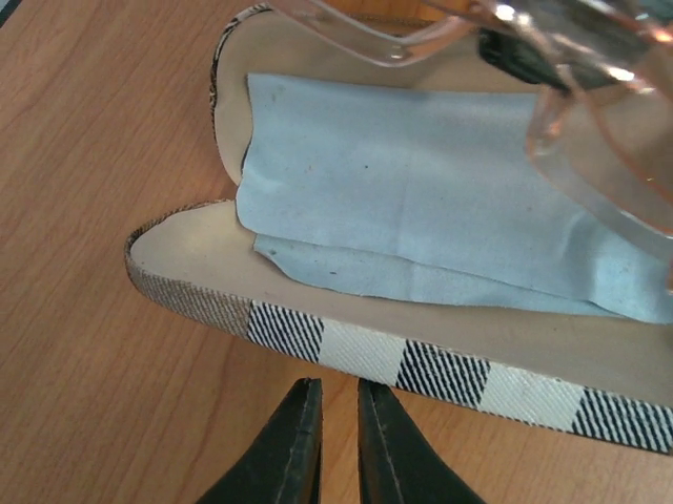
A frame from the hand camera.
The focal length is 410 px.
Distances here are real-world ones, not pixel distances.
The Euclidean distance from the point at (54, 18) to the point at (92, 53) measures 31 millimeters.
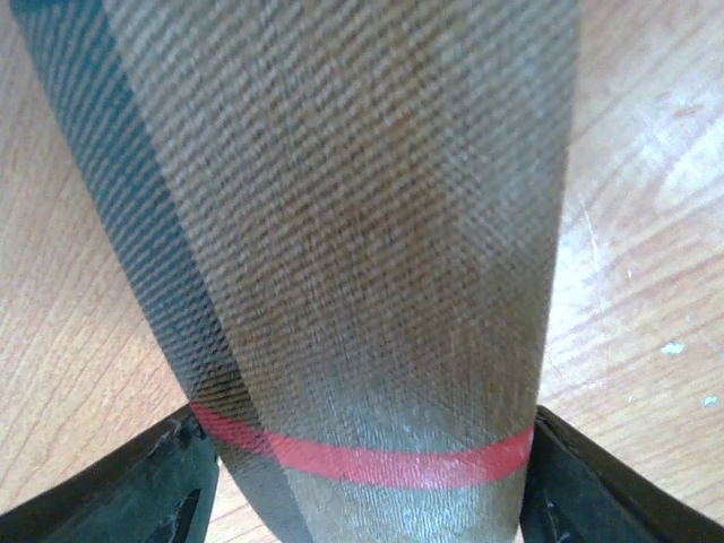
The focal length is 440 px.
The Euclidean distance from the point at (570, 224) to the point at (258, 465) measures 76 millimeters.
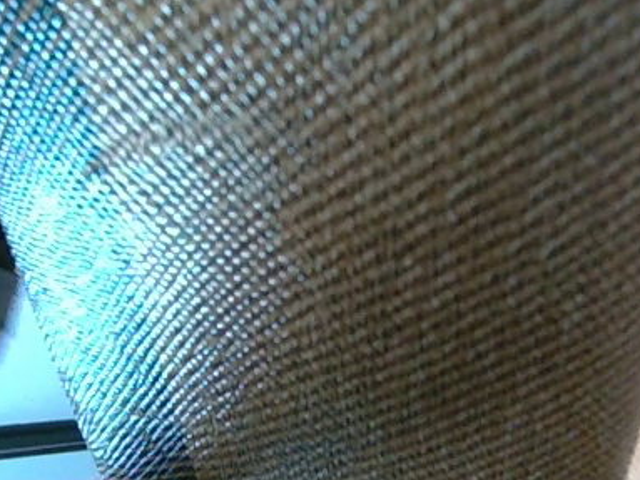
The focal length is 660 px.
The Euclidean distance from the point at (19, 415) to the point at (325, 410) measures 816 millimeters.
